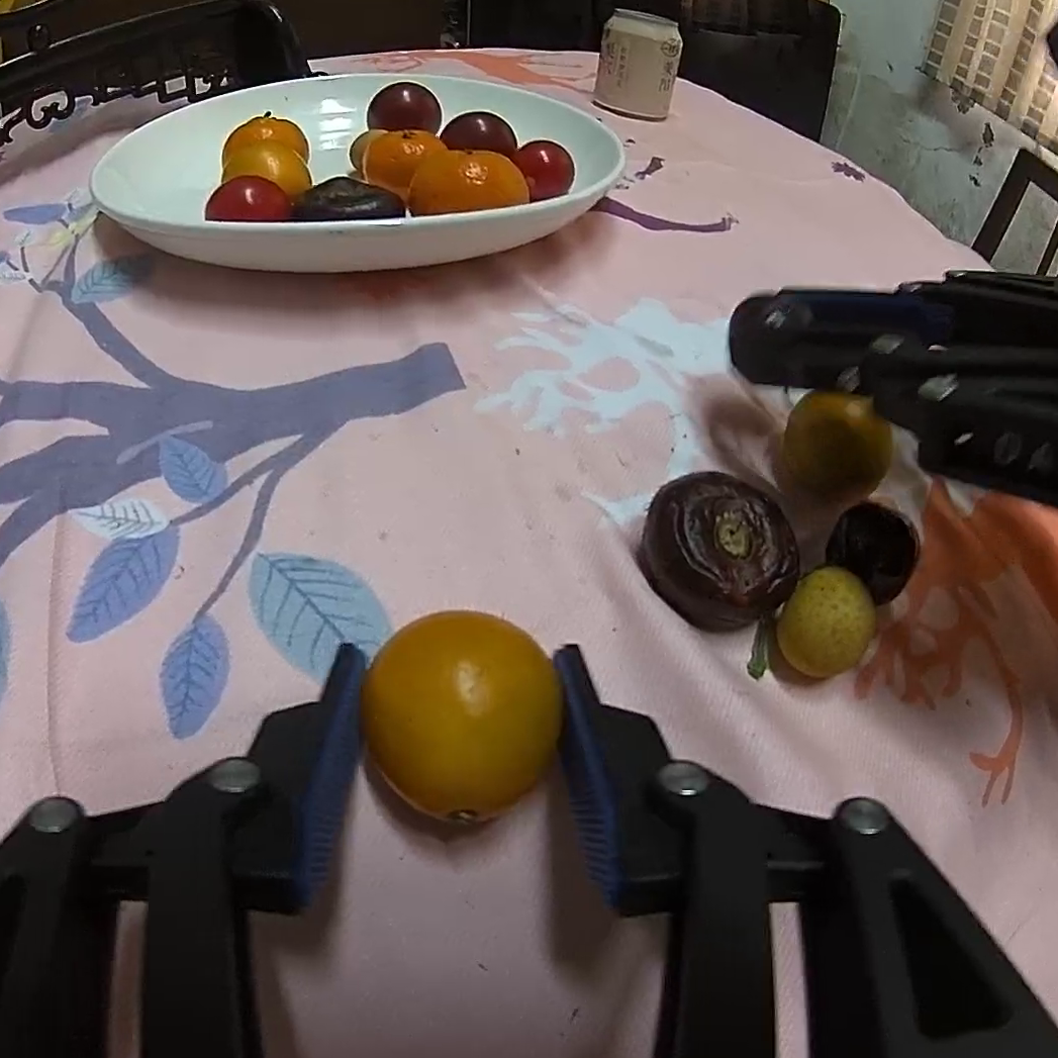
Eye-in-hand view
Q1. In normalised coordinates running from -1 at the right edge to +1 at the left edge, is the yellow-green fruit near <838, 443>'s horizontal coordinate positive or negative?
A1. Negative.

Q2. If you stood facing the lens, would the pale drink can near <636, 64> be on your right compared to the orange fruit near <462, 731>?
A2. No.

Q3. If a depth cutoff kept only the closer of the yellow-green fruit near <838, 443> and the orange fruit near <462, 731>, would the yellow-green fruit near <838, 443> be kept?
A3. No.

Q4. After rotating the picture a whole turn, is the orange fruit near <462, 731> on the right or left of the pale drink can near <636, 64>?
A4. Left.

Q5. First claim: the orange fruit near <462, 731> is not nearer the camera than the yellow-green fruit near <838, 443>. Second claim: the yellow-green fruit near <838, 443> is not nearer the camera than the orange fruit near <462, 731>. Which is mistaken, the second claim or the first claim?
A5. The first claim.

